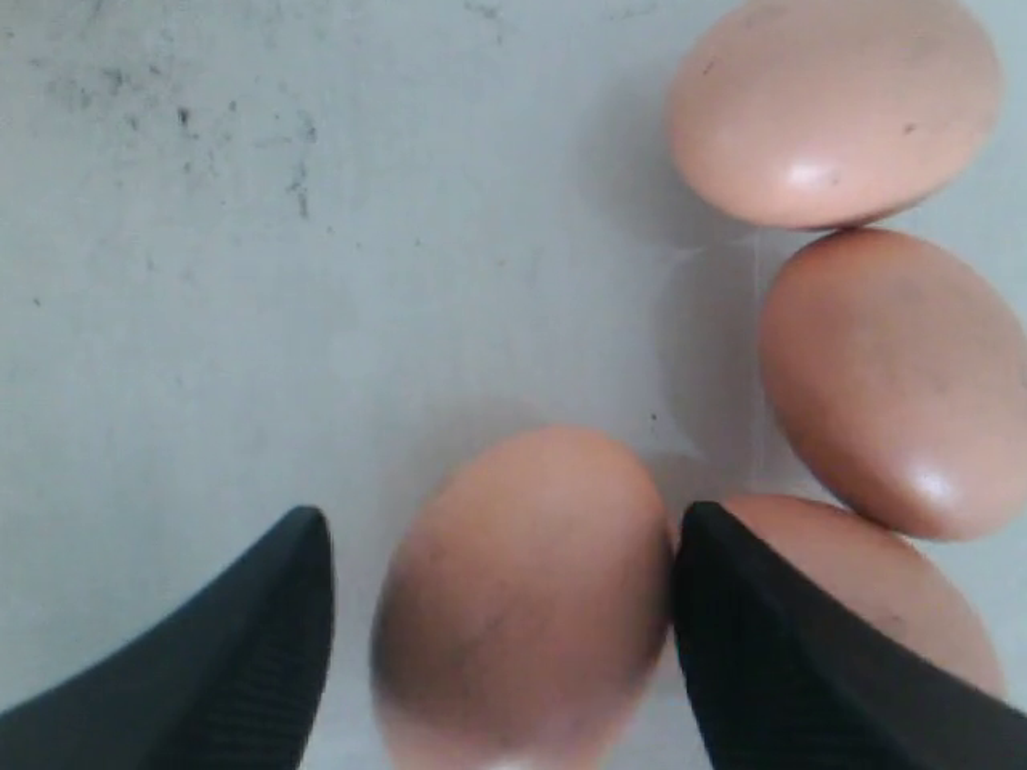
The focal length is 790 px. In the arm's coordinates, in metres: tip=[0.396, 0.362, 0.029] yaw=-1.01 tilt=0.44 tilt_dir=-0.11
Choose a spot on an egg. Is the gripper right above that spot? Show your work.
Egg: pixel (822, 113)
Spot straight below the gripper: (507, 561)
Error right in the image ≈ 0.045 m
Error up in the image ≈ 0.068 m
Image right, in the arm's axes = (cos(yaw), sin(yaw)) = (cos(-1.01), sin(-1.01)) = (0.532, -0.847)
Image up, in the arm's axes = (-sin(yaw), cos(yaw)) = (0.847, 0.532)
Move = error right · image right + error up · image up = 0.045 · (0.532, -0.847) + 0.068 · (0.847, 0.532) = (0.082, -0.002) m
Goal = tip + move = (0.396, 0.362) + (0.082, -0.002) = (0.478, 0.360) m
Length of the move = √(0.082² + (-0.002)²) = 0.082 m
Lined up (within 0.02 m)? 0.082 ≥ 0.02, so no
